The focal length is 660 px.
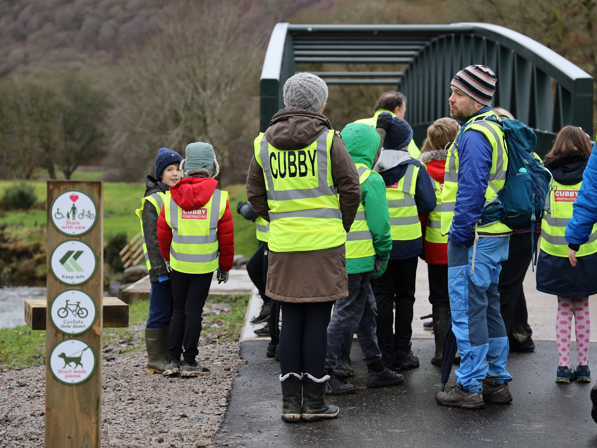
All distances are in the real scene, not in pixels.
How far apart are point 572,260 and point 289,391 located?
6.15ft

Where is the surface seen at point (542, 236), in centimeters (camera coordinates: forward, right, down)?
(494, 183, 10)

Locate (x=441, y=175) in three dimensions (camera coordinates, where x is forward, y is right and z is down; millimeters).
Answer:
(5314, 1154, -392)

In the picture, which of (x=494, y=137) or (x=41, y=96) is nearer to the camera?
(x=494, y=137)

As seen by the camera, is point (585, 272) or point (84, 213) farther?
point (585, 272)

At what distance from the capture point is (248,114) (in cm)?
3686

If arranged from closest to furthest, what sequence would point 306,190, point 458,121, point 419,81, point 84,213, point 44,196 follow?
point 84,213 → point 306,190 → point 458,121 → point 419,81 → point 44,196

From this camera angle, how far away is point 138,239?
2670 cm

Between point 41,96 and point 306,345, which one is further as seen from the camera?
point 41,96

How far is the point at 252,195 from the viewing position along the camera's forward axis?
13.2 ft

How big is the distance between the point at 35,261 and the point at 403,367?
2306cm

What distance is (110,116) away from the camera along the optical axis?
128 ft

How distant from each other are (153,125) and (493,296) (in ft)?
113

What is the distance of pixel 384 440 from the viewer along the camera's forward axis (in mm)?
3577

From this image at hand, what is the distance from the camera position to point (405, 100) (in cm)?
609

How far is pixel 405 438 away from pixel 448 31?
1128 centimetres

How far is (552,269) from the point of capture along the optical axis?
15.6ft

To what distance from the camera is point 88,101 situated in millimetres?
44550

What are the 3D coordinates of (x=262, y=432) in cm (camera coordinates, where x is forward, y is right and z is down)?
(368, -20, 116)

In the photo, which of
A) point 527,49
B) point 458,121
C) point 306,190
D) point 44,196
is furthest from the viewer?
point 44,196

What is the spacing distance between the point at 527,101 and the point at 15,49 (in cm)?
5246

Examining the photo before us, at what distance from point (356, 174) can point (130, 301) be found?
34.0 feet

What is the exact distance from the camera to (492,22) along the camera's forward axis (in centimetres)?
2532
